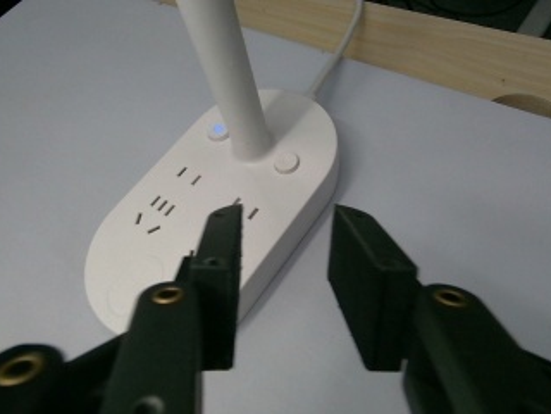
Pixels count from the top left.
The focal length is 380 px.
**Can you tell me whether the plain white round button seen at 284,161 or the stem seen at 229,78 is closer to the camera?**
the stem

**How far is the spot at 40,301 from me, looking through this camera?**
23.4 cm

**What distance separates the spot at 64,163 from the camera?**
29.3 cm

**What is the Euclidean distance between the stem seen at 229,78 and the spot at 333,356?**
14.4 cm

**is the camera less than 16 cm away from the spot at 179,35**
no

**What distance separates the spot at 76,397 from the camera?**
5.9 cm

